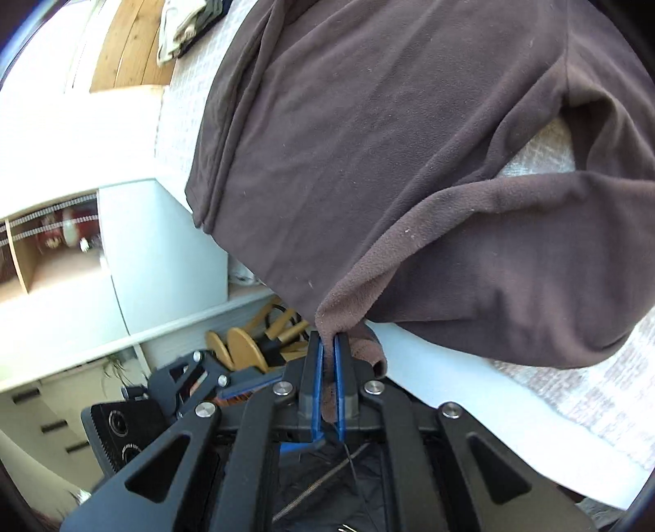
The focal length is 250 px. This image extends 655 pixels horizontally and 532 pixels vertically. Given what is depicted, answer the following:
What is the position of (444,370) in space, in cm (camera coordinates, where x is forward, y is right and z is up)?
(14.2, 7.3, -6.1)

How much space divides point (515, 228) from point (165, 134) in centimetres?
62.8

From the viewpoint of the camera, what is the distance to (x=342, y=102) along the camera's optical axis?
14.0 cm

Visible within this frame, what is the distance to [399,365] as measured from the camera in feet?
0.54

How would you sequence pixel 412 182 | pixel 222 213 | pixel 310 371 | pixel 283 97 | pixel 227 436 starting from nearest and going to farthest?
pixel 227 436 → pixel 310 371 → pixel 412 182 → pixel 283 97 → pixel 222 213

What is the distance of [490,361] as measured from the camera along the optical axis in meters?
0.12

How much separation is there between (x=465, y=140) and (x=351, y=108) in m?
0.08

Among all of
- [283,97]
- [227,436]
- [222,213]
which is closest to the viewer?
[227,436]

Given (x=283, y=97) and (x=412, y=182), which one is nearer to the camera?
(x=412, y=182)

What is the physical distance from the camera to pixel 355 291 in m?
0.12

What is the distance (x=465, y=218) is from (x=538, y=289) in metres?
0.05

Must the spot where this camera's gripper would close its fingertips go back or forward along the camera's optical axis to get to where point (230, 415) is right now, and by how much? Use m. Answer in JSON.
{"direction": "back", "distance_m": 0.062}

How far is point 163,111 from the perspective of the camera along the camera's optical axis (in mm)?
422

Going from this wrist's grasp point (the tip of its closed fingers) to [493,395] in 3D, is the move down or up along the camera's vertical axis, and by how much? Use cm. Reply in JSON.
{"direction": "down", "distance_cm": 4.0}

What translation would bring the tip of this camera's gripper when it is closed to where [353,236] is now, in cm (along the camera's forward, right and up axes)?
(3.6, 1.4, 6.2)

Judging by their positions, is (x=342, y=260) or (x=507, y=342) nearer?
(x=507, y=342)

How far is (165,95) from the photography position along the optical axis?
415 millimetres

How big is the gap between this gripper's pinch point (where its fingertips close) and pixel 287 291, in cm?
10.1

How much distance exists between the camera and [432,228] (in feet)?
0.35

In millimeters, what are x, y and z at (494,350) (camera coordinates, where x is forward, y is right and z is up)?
(114, 91, -42)

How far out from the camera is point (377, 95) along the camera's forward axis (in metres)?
0.12

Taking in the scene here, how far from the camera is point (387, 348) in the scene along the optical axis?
168mm

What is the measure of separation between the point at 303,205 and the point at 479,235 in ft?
0.41

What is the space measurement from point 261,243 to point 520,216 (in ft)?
0.68

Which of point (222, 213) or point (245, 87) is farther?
point (222, 213)

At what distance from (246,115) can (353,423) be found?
0.25 m

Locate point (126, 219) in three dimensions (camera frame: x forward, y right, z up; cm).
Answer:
(60.8, -65.9, 18.0)
